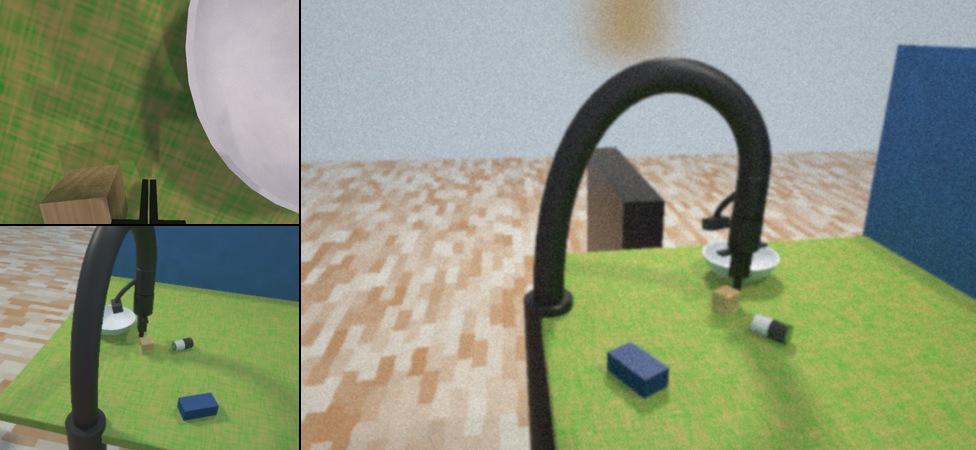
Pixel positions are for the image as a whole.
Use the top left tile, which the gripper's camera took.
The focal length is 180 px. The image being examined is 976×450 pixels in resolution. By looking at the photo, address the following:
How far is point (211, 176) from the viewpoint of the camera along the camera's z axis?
0.131m

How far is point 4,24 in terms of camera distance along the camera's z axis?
116mm

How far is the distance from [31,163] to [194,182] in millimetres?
120

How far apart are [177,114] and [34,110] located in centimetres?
9.8

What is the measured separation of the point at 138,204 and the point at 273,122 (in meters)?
0.109

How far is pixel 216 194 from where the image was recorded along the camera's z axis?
13.4 cm

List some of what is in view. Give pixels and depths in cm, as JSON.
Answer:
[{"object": "cube", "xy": [86, 197], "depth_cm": 9.7}]

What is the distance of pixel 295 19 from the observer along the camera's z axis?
0.107m

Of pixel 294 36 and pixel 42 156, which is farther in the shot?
pixel 42 156

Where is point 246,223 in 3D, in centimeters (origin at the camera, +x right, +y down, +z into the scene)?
(7.2, 8.3, 13.8)

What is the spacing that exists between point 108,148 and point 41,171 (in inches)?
2.10

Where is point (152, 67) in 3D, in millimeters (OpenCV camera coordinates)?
(2, -28, 118)

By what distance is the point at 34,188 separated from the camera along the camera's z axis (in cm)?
13.8

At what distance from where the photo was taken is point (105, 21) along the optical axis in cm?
11.4

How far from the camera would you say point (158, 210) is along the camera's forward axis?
13.8 centimetres

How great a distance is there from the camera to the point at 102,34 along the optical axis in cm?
11.6

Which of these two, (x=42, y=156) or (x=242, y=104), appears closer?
(x=242, y=104)
